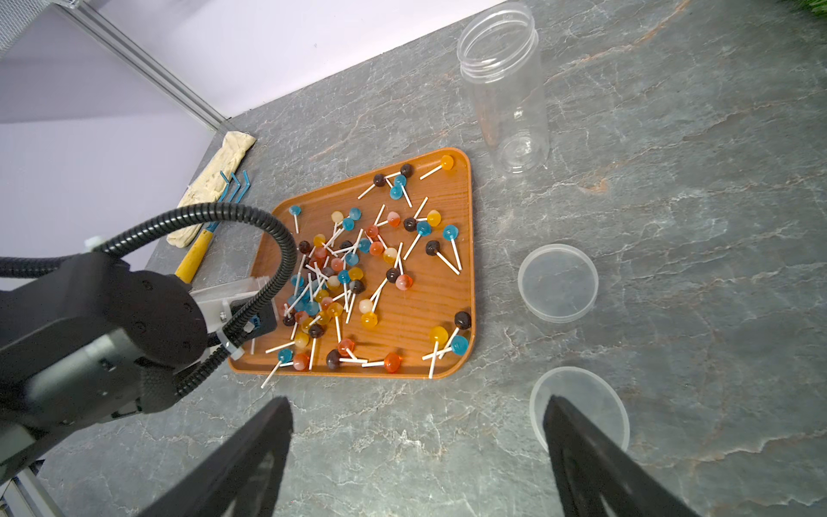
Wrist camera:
| nearest to tool tip (the jar at <498, 52> vs the brown tray at <411, 311>) | brown tray |
